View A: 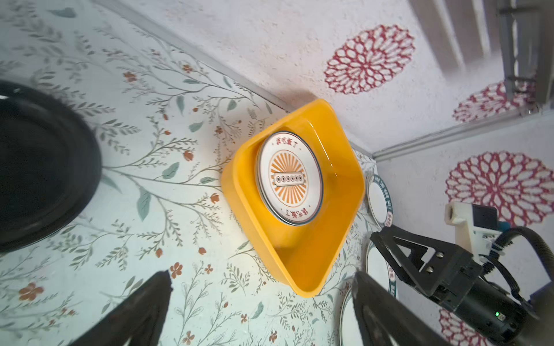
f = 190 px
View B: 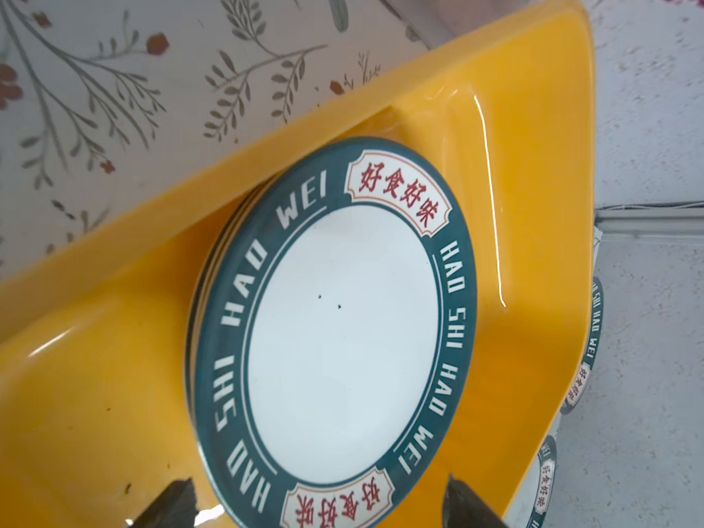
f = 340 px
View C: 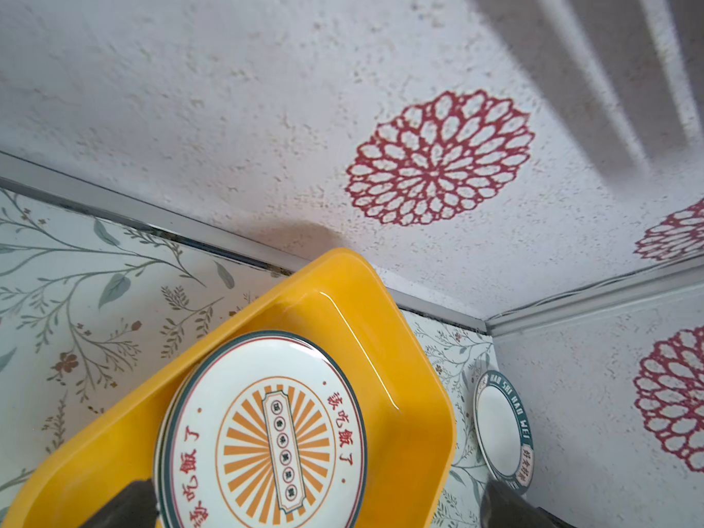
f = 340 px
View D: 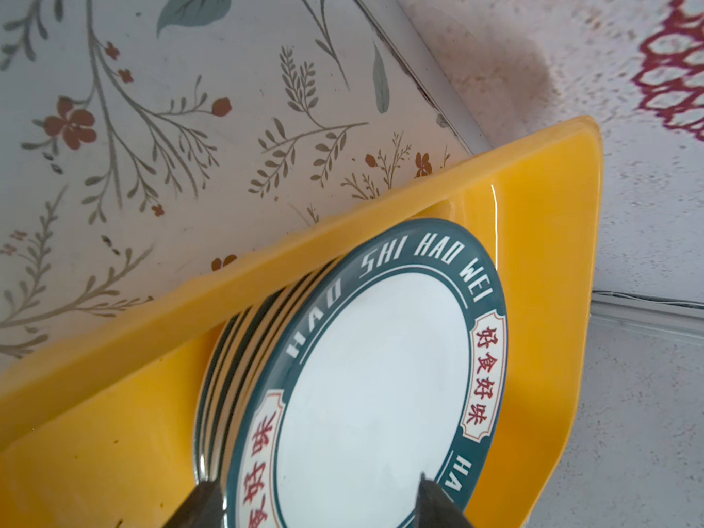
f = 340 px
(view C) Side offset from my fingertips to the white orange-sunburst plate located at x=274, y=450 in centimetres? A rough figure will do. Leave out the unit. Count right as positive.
-3
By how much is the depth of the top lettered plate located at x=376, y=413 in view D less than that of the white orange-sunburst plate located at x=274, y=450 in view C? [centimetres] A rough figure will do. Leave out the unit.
12
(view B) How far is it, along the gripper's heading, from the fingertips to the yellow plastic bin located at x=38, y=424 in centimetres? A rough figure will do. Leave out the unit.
3
